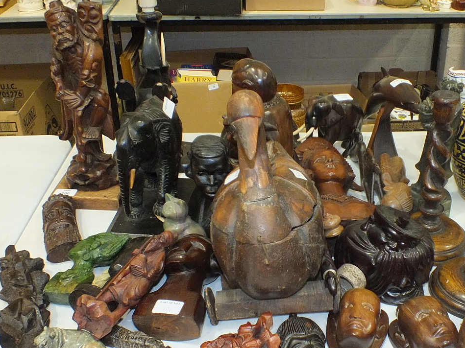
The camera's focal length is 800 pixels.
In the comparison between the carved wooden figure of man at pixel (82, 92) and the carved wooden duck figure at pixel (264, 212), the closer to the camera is the carved wooden duck figure.
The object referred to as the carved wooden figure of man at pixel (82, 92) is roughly 0.35 m long.
